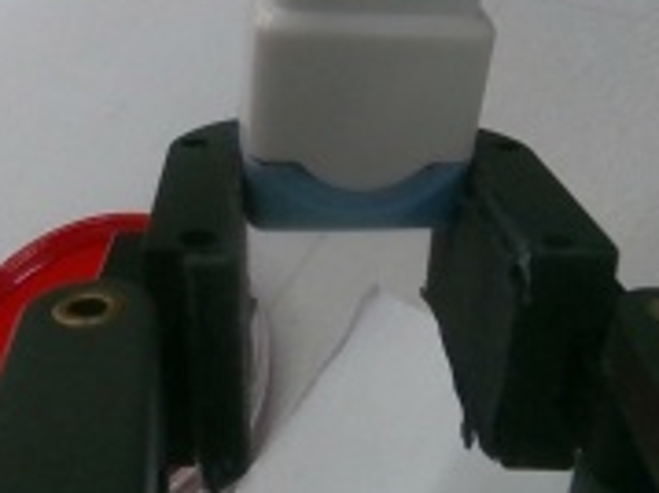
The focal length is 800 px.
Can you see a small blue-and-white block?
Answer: yes
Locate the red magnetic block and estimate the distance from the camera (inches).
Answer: I don't see the red magnetic block anywhere in the frame.
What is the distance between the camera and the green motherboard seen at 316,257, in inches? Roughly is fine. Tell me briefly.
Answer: The camera can't see the green motherboard from here.
